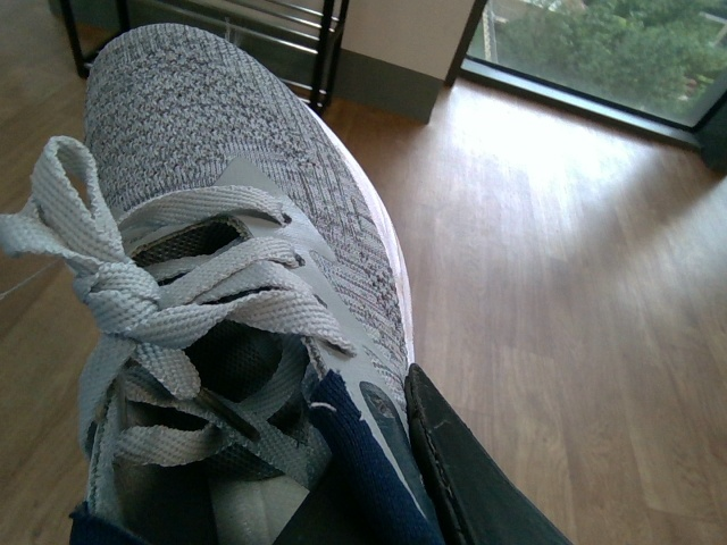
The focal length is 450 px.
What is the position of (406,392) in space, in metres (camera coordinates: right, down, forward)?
(0.008, 0.021, 0.083)

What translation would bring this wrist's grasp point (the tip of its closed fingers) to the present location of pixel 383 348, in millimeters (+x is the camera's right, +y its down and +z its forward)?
(-4, -8, -6)

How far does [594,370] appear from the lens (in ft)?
2.509

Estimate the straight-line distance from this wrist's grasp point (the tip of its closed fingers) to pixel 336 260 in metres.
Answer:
0.035

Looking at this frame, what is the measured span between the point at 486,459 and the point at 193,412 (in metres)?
0.058

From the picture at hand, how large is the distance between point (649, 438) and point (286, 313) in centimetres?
81.8

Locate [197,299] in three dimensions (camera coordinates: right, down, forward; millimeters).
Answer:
(-29, 4, 80)

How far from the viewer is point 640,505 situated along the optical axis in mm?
631

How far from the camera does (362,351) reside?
3.33 inches

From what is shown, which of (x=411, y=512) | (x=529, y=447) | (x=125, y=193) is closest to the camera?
(x=411, y=512)

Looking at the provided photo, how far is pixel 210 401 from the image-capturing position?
93mm

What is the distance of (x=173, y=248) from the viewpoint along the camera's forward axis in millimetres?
100

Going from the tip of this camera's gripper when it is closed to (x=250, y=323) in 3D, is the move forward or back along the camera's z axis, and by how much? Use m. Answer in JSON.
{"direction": "back", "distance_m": 0.022}

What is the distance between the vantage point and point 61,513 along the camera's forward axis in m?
0.490

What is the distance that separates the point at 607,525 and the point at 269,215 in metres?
0.701

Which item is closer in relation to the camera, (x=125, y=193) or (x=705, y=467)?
(x=125, y=193)

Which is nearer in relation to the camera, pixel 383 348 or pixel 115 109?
pixel 383 348

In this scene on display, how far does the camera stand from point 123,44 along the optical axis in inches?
6.06

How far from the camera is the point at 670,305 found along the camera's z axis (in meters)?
0.929

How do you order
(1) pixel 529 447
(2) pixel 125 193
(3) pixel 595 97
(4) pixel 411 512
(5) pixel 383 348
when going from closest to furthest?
(4) pixel 411 512, (5) pixel 383 348, (2) pixel 125 193, (1) pixel 529 447, (3) pixel 595 97

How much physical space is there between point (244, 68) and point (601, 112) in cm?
154.4

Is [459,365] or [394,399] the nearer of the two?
[394,399]

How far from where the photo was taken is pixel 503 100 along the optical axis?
135.2cm

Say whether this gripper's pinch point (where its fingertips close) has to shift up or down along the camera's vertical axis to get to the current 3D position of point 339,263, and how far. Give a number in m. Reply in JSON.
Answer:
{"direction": "up", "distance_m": 0.026}

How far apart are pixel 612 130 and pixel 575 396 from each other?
1.053 meters

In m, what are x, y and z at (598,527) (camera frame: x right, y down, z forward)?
(0.313, 0.333, 0.598)

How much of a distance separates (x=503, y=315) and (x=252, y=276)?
75.8cm
